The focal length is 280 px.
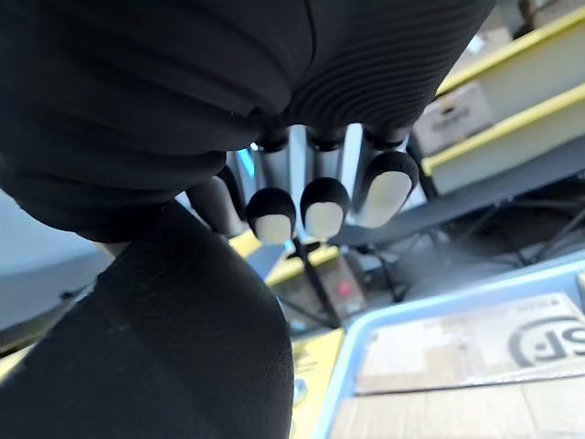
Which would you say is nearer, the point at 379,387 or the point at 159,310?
the point at 159,310

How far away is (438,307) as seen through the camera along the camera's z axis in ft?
1.559

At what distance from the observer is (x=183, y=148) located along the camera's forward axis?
60mm

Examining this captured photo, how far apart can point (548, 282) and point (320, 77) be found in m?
0.494

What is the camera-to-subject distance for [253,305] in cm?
9.3

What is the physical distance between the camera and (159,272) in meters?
0.074

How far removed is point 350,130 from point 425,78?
3.4 centimetres

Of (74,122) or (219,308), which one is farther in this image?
(219,308)

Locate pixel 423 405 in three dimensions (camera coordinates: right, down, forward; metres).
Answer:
(0.147, 0.191, 0.303)

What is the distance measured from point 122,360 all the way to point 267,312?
0.150 feet

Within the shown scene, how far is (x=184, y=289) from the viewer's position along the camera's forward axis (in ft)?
0.250

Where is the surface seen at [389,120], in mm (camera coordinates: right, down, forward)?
(30, -33, 82)

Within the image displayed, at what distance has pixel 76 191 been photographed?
65mm

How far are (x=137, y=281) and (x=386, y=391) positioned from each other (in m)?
0.376

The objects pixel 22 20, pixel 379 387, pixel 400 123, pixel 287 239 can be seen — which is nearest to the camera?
pixel 22 20

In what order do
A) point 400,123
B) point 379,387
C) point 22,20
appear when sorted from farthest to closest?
point 379,387 > point 400,123 > point 22,20

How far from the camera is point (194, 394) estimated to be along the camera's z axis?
73 millimetres

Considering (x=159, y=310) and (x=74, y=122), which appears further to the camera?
(x=159, y=310)

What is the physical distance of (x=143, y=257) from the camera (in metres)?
0.073

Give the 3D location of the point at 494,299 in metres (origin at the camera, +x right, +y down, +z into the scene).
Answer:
(0.317, 0.106, 0.429)

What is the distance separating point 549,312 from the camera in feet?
1.085

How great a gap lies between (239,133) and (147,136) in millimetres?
20

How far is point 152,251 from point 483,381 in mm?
359
